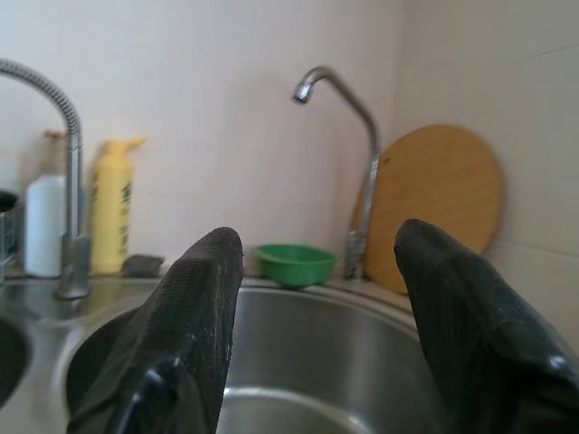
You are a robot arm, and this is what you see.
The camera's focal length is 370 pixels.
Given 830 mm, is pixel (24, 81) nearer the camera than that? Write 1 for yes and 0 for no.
1

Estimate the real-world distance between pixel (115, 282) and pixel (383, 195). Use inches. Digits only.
18.8

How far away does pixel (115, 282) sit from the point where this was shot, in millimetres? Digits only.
513

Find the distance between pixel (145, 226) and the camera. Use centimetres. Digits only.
58.5

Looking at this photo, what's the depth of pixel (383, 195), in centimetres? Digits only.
69.5

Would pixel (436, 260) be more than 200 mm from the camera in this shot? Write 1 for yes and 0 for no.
0

